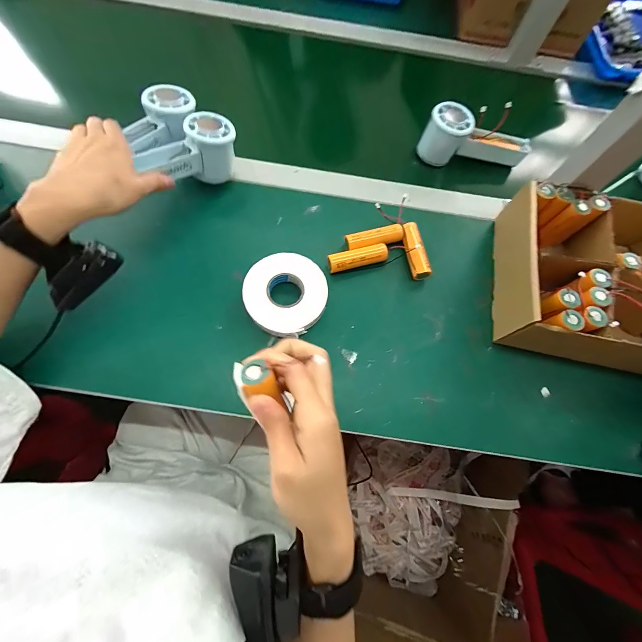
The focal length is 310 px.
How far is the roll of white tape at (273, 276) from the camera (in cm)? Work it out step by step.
Endpoints: (241, 294), (328, 294)
Real size: about 10.0 cm
Size in pixels = 328 - 241 = 87 px
Distance from the camera = focal length * real size / size in pixels = 310 * 10.0 / 87 = 35.6 cm
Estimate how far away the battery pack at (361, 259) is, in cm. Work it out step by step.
Endpoints: (328, 265), (388, 250)
Real size: about 7.6 cm
Size in pixels = sqrt((388 - 328)^2 + (265 - 250)^2) = 62 px
Distance from the camera = focal length * real size / size in pixels = 310 * 7.6 / 62 = 38.0 cm
